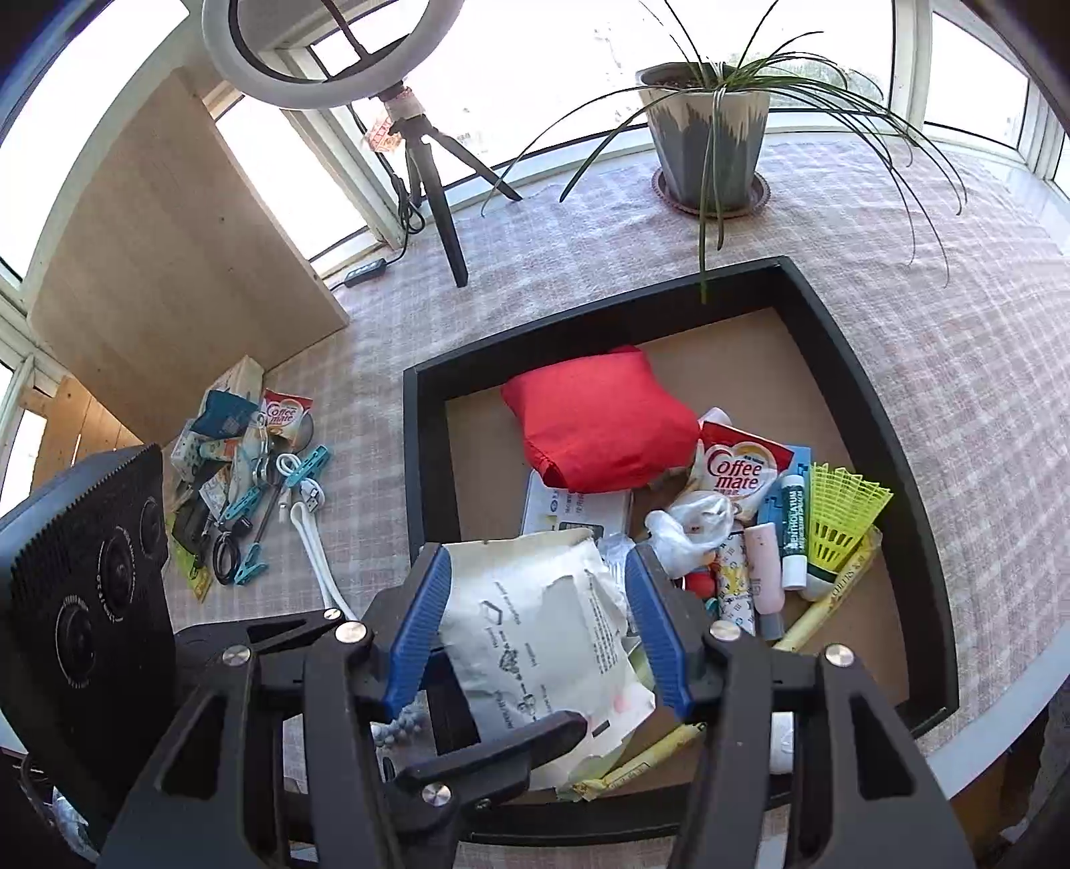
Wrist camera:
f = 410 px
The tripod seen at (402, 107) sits 26 cm from the camera.
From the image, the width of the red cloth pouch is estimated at 10 cm.
